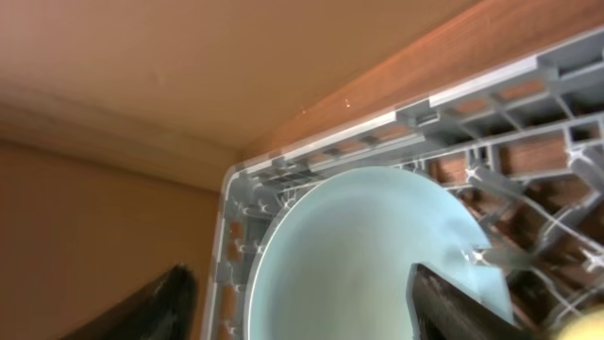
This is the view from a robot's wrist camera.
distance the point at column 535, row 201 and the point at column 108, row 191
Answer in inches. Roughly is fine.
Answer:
Approximately 27 inches
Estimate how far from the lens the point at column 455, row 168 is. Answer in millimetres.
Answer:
Approximately 296 millimetres
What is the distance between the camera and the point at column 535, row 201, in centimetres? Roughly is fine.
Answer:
Approximately 24 centimetres
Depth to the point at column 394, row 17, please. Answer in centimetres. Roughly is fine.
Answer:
Approximately 35 centimetres
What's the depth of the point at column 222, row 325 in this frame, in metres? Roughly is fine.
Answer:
Approximately 0.46 metres
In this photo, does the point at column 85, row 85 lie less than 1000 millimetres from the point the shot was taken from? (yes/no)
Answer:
Yes
